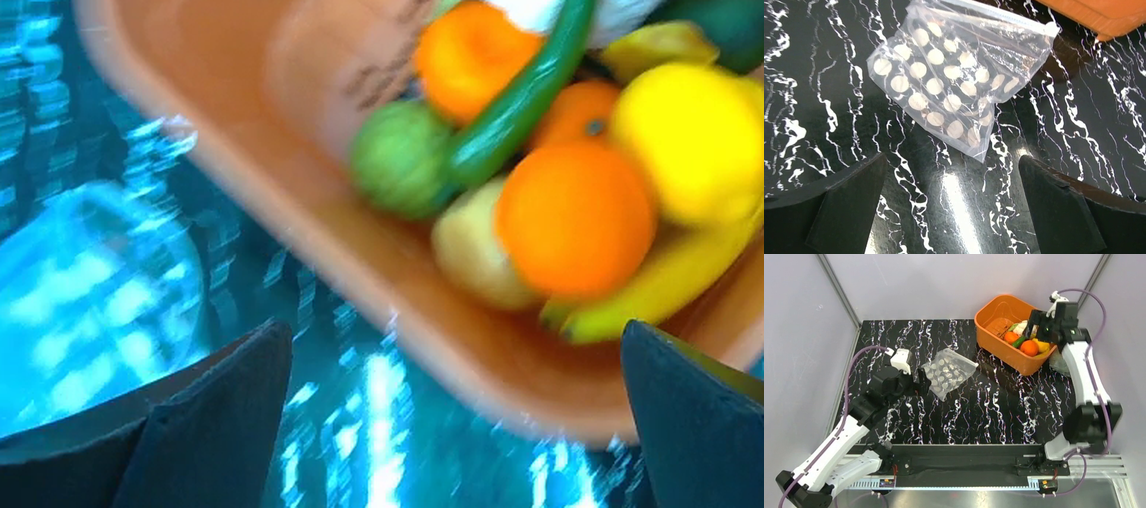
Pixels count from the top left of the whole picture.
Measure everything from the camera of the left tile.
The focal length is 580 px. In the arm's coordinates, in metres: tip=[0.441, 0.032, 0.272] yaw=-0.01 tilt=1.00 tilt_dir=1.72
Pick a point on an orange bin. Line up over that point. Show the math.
Orange bin: at (207, 34)
Spot straight below the gripper: (538, 328)
Error right in the picture: about -0.203 m
Error up in the picture: about 0.189 m
Picture right, in the arm's axes = (cos(yaw), sin(yaw)) = (cos(-0.01), sin(-0.01)) = (1.000, -0.010)
Picture up, in the arm's axes = (-sin(yaw), cos(yaw)) = (0.010, 1.000)
Move = error right * picture right + error up * picture up = -0.203 * (1.000, -0.010) + 0.189 * (0.010, 1.000) = (-0.201, 0.191) m
Target = tip + move = (0.441, 0.032) + (-0.201, 0.191) = (0.240, 0.223) m
Distance to move = sqrt((-0.201)^2 + 0.191^2) = 0.277 m
Already lined up (within 0.02 m)? 0.277 >= 0.02, so no
